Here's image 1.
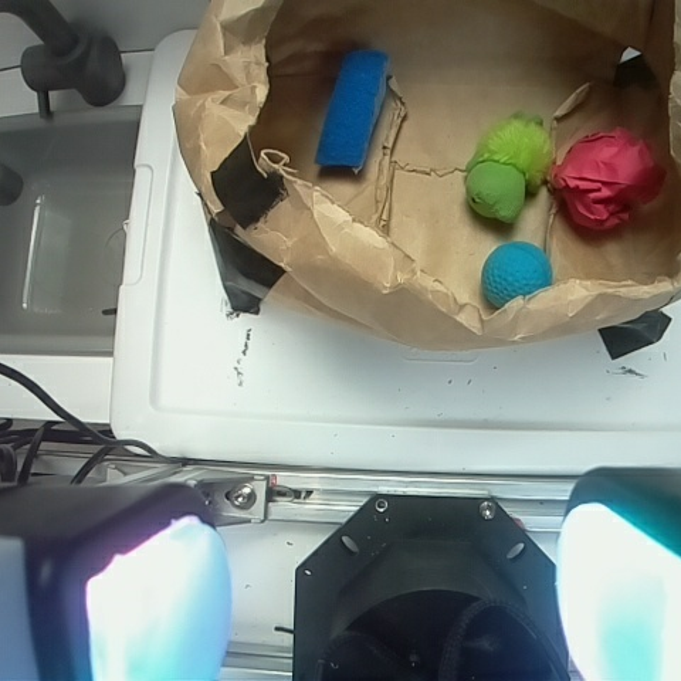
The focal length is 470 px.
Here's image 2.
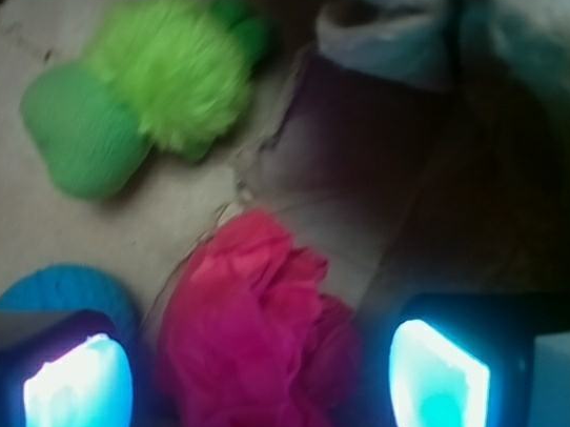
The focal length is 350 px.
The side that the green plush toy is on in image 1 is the right.
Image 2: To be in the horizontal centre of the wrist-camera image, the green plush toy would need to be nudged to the right.
